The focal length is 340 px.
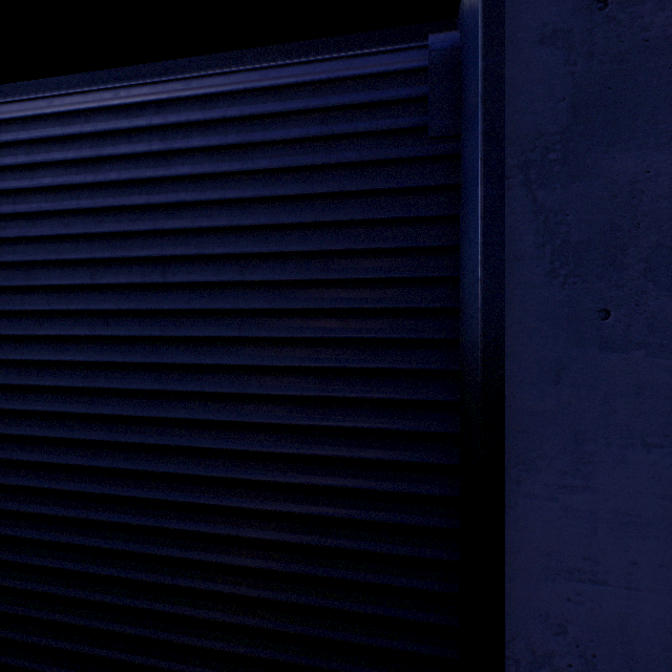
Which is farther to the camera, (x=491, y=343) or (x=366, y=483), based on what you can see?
(x=366, y=483)

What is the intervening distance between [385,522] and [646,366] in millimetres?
1141

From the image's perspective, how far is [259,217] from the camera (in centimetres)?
163

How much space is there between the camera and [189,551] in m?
1.65

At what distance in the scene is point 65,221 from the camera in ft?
5.97

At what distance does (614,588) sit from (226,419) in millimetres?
1587

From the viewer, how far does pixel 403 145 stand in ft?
5.00

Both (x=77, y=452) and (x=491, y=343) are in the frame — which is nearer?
(x=491, y=343)

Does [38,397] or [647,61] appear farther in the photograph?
[38,397]

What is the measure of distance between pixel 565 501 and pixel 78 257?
8.03 ft

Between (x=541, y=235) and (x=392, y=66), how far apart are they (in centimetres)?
108

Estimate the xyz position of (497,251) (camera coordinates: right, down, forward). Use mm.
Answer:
(541, -283, 1127)

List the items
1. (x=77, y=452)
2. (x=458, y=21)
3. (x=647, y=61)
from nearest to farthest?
(x=647, y=61)
(x=458, y=21)
(x=77, y=452)

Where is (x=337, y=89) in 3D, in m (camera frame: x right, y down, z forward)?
(0.01, -1.16, 1.58)

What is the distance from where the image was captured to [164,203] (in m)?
1.72

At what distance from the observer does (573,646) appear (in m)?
1.10

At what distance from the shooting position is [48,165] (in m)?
1.85

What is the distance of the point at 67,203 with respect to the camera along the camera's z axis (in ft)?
5.98

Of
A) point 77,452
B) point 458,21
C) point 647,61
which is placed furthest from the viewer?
point 77,452

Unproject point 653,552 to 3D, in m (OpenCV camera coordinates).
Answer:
(1.01, 0.69, 1.07)

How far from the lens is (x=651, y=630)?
106cm

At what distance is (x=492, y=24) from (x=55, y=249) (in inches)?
88.7

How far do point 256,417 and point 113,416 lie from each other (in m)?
0.78
